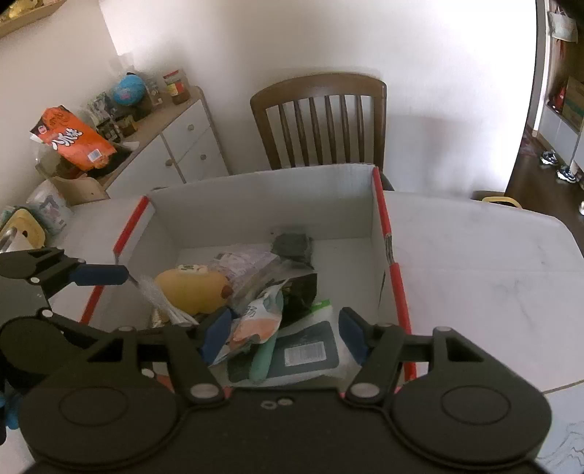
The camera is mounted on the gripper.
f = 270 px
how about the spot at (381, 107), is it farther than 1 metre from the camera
no
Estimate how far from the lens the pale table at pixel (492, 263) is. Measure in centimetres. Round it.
about 27 centimetres
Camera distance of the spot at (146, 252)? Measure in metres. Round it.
about 0.30 metres
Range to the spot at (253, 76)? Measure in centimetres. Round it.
about 84 centimetres
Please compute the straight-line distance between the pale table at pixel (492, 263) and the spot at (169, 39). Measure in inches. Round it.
about 46 inches
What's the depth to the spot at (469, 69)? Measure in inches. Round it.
about 24 inches
